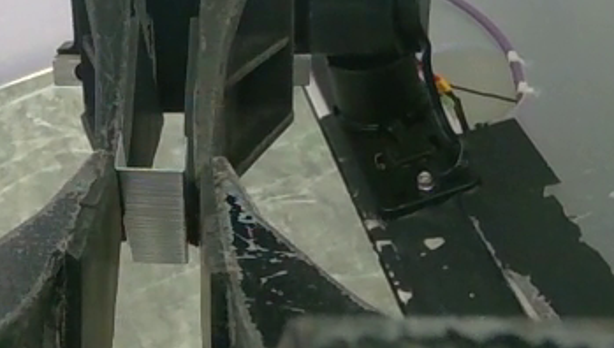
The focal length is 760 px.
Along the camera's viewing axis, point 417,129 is 541 mm out.
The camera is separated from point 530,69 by 580 mm.
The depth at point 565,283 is 449 mm.
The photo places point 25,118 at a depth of 684 mm.
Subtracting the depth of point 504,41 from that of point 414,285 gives -132 mm.
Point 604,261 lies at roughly 456 mm from the camera.
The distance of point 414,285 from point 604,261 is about 104 mm.
